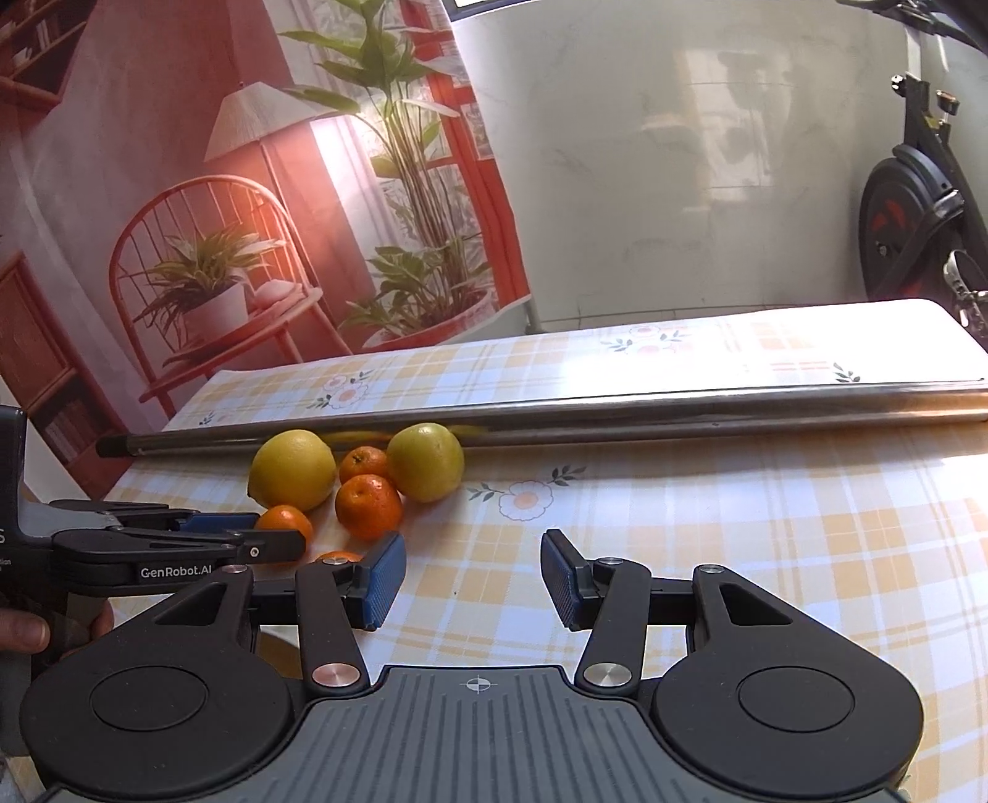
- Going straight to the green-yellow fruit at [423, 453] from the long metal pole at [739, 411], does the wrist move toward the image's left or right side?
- left
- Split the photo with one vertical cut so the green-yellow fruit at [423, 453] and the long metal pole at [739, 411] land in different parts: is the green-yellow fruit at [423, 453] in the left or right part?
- left
